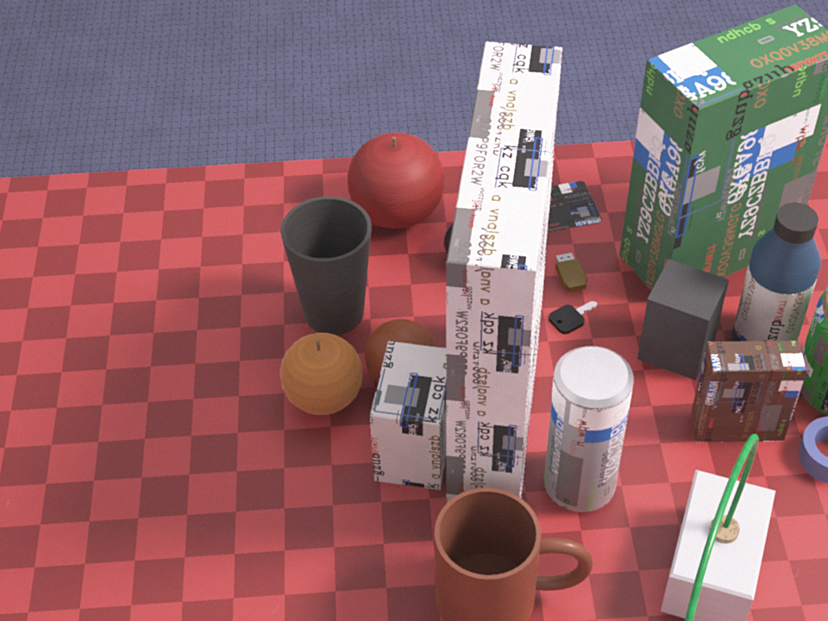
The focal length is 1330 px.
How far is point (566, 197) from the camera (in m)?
1.191
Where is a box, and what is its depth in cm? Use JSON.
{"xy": [499, 267], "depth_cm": 74.3}
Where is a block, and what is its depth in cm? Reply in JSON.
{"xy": [681, 318], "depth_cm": 101.2}
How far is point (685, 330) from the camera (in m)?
1.020
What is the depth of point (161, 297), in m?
1.123
